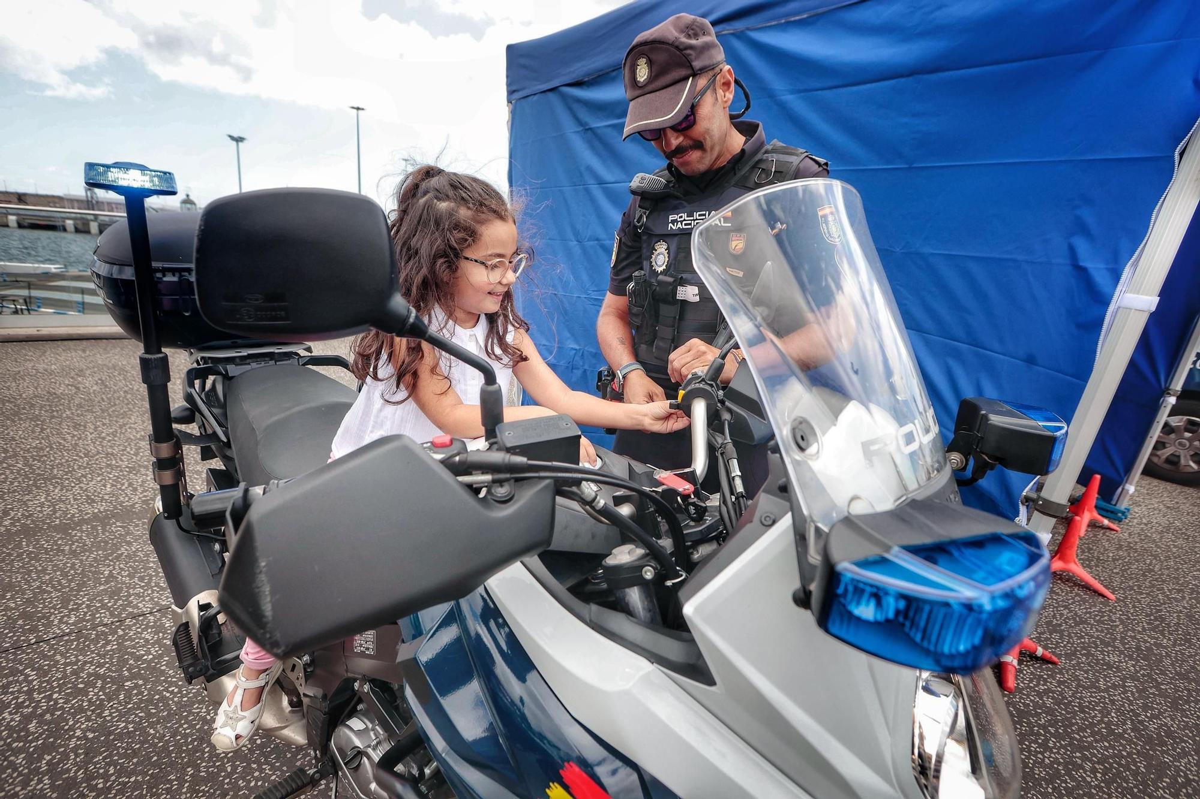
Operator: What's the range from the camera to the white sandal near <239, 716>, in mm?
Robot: 978mm
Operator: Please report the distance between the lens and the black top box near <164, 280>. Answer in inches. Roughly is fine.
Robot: 51in
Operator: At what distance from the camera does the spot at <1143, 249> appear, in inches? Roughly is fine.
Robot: 55in
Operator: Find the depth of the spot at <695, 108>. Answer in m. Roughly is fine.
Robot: 1.33m
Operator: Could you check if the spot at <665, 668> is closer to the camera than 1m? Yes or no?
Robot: yes
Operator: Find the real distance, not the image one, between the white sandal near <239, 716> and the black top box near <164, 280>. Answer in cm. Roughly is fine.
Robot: 80cm
